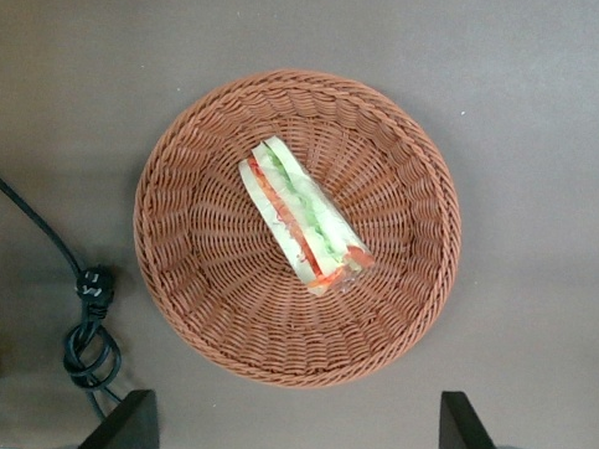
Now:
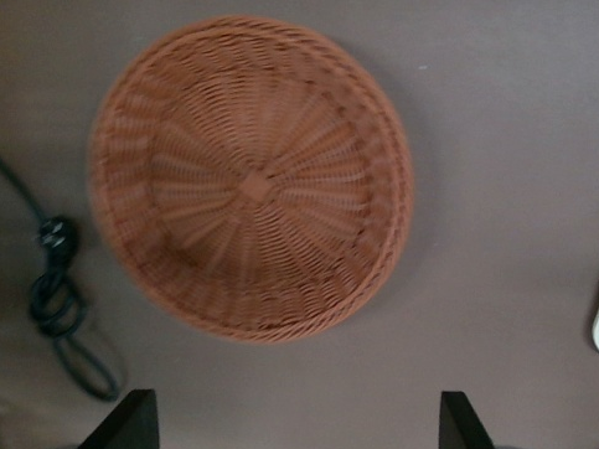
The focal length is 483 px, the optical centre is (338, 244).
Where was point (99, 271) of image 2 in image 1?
[136, 319]
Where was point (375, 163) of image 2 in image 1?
[420, 205]
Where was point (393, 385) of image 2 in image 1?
[434, 421]
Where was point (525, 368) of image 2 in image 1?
[564, 400]
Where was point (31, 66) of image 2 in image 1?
[69, 118]
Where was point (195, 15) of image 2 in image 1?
[237, 66]
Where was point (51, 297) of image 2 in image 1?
[86, 346]
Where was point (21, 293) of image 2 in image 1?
[54, 344]
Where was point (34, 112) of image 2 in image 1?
[71, 163]
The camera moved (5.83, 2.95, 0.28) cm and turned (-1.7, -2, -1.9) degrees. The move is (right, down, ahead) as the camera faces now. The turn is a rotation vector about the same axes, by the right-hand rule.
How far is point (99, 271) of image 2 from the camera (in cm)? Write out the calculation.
Match in image 1: (136, 319)
Lens distortion: small
Without the rotation = (136, 319) rotated by (1.7, 2, 1.9) degrees = (154, 297)
Shift in x = 154 - 99 = 55 px
Pixels from centre = 154 - 338 = -184 px
Depth = (focal length * move right - pixels from centre * move ahead) / shift = (483 * 5.83 - (-184) * 0.28) / 55 = (2815.89 - (-51.52)) / 55 = 2867.41 / 55 = 52.1 cm
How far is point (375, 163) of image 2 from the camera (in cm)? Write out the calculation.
Match in image 1: (420, 205)
Lens distortion: small
Without the rotation = (420, 205) rotated by (1.7, 2, 1.9) degrees = (439, 193)
Shift in x = 439 - 375 = 64 px
Pixels from centre = 439 - 338 = 101 px
Depth = (focal length * move right - pixels from centre * move ahead) / shift = (483 * 5.83 - 101 * 0.28) / 64 = (2815.89 - 28.28) / 64 = 2787.61 / 64 = 43.6 cm
